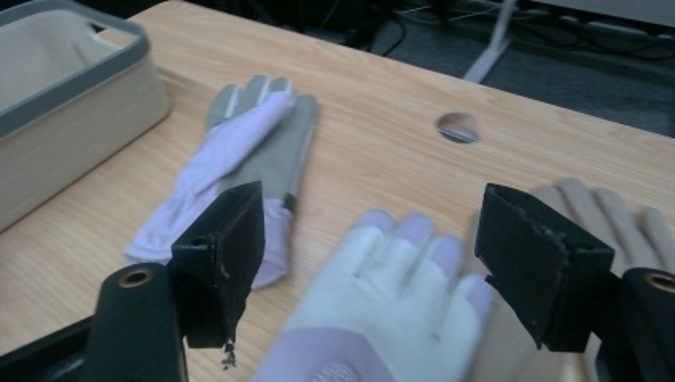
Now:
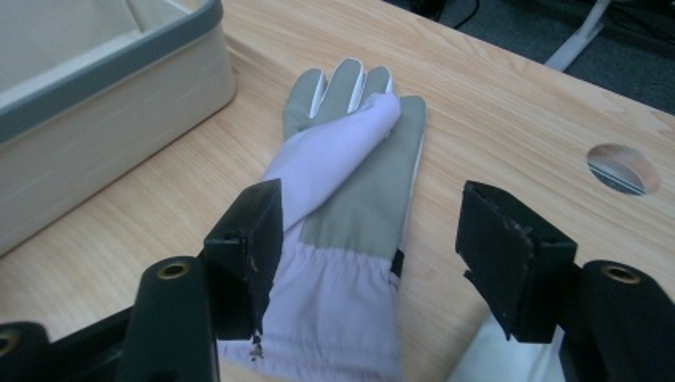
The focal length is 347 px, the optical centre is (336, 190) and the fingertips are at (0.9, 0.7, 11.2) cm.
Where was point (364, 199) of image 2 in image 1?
[264, 164]
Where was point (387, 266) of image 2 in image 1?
[279, 203]
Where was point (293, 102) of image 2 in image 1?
[214, 109]
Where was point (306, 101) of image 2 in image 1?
[223, 106]
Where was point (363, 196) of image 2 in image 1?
[264, 162]
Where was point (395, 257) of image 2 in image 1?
[287, 198]
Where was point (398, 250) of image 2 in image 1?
[289, 194]
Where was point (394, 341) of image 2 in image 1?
[282, 247]
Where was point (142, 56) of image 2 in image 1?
[84, 82]
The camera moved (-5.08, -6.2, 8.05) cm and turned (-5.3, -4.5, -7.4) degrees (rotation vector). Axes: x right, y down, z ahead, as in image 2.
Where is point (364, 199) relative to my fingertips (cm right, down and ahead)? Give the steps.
In image 1: (264, 164)
Lens distortion: small
Without the rotation = (264, 164) rotated by (5.3, 4.5, 7.4) degrees = (297, 125)
Shift in y = 125 - 199 = -74 px
Pixels from centre = 125 - 190 = -65 px
Depth = (focal length * move down - pixels from centre * move ahead) / shift = (347 * (-6.2) - (-65) * 8.05) / (-74) = (-2151.4 - (-523.25)) / (-74) = -1628.15 / (-74) = 22.0 cm
Right of the camera = (x - centre x) * depth / focal length = (364 - 336) * 22.0 / 347 = 1.8 cm
Down from the camera = (y - centre y) * depth / focal length = (199 - 190) * 22.0 / 347 = 0.6 cm
Offset = (right, down, depth) - fingertips = (1.8, 0.6, 22.0) - (0.9, 0.7, 11.2) = (0.9, -0.1, 10.8) cm
Is that point where the fingertips would close? no
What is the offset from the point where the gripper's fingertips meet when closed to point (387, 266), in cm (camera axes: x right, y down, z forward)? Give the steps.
In image 1: (279, 203)
Lens distortion: small
Without the rotation = (279, 203) rotated by (5.3, 4.5, 7.4) degrees = (307, 165)
Shift in y = 165 - 266 = -101 px
Pixels from centre = 165 - 190 = -25 px
Depth = (focal length * move down - pixels from centre * move ahead) / shift = (347 * (-6.2) - (-25) * 8.05) / (-101) = (-2151.4 - (-201.25)) / (-101) = -1950.15 / (-101) = 19.3 cm
Right of the camera = (x - centre x) * depth / focal length = (387 - 336) * 19.3 / 347 = 2.8 cm
Down from the camera = (y - centre y) * depth / focal length = (266 - 190) * 19.3 / 347 = 4.2 cm
Offset = (right, down, depth) - fingertips = (2.8, 4.2, 19.3) - (0.9, 0.7, 11.2) = (1.9, 3.5, 8.1) cm
Is that point where the fingertips would close? no
